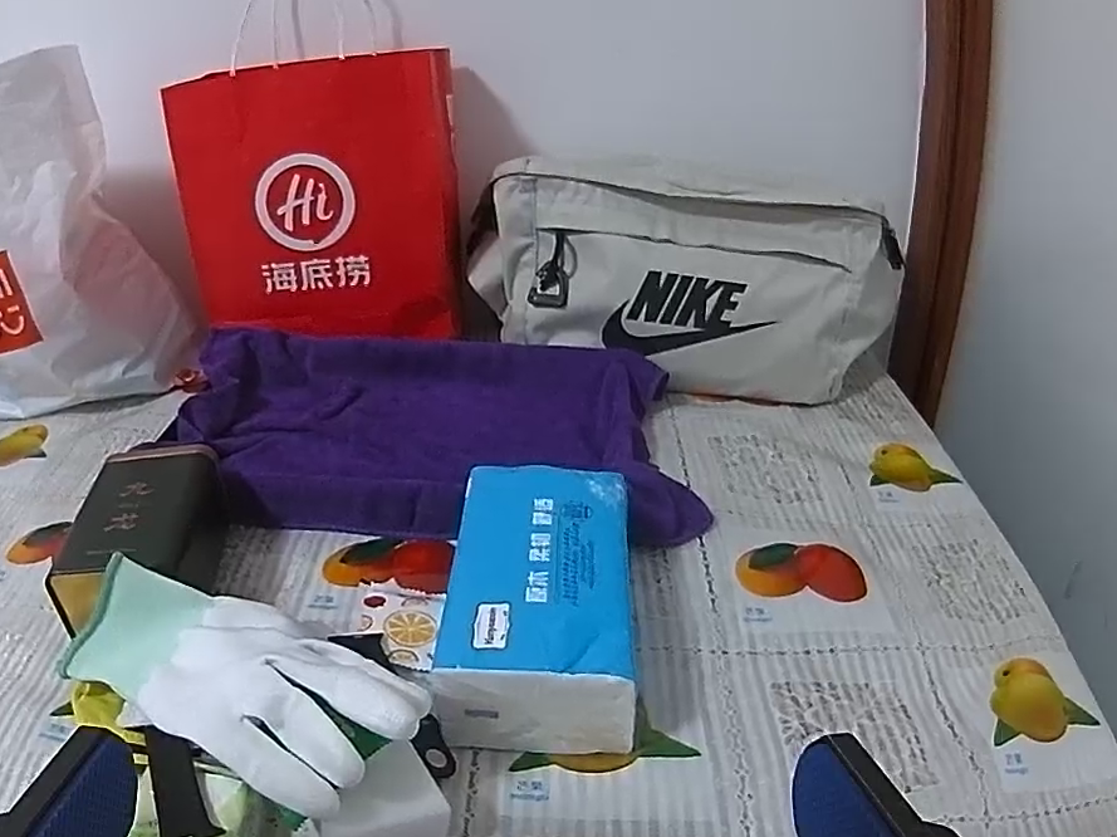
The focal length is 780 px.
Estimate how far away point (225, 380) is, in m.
0.606
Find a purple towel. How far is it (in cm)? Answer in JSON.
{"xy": [327, 432], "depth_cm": 58.2}
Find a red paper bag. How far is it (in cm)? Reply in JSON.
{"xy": [313, 171], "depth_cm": 58.2}
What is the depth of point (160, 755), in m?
0.315
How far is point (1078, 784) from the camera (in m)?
0.286
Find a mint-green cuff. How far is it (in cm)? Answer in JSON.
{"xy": [138, 620], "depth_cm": 35.8}
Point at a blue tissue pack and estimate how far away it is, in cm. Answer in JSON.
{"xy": [537, 670], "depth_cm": 31.9}
